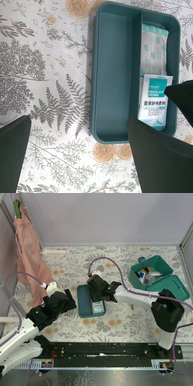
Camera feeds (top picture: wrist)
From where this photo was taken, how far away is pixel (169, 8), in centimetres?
33.9 centimetres
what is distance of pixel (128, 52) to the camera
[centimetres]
30.5 centimetres
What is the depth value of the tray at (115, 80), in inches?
11.7 inches
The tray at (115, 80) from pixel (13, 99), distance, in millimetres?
164 millimetres
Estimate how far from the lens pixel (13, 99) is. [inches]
9.3 inches
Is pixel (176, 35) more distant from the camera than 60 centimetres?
no
